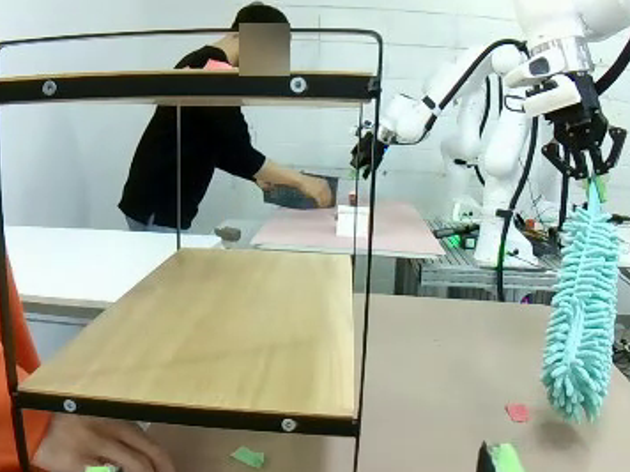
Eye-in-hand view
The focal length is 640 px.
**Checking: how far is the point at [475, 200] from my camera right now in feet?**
~9.0 ft

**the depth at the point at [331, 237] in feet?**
~6.6 ft

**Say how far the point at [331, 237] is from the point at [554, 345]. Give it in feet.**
~4.5 ft

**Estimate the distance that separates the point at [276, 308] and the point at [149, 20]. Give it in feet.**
~10.8 ft

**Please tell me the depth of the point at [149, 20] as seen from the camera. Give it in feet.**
~11.2 ft

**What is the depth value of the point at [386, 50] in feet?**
~11.6 ft

